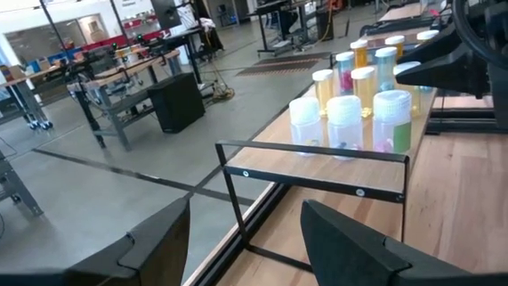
In the gripper frame, the yellow bottle at (362, 74)'s up/down displacement from the approach line is 4 centimetres up.
The TCP must translate sideways to align with the yellow bottle at (362, 74), by 16 centimetres to the right.
Along the tool axis, the yellow bottle at (362, 74) sits beyond the tool tip by 27 centimetres.
